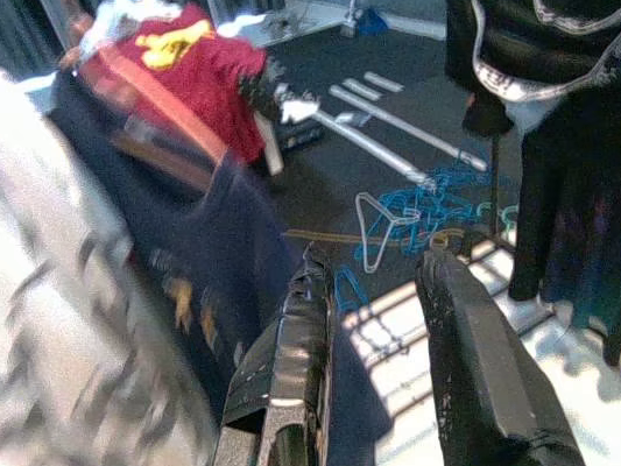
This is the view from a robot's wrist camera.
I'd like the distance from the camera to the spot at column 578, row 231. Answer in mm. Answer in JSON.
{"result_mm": 748}
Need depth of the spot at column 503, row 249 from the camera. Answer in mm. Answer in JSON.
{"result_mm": 1111}
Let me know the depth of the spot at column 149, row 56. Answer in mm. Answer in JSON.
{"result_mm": 1422}
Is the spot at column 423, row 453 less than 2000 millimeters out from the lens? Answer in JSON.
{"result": true}
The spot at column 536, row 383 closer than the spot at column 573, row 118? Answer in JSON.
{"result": true}
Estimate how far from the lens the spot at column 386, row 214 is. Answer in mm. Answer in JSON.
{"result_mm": 1399}
